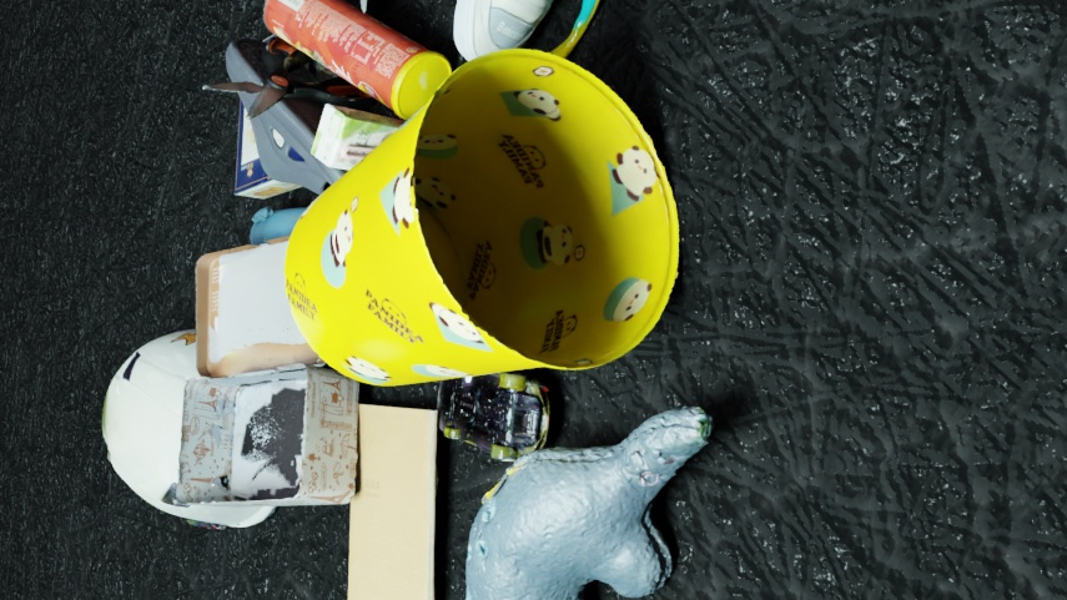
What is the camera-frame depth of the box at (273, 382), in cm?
114.0
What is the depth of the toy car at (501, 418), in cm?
96.4
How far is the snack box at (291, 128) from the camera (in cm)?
131.3
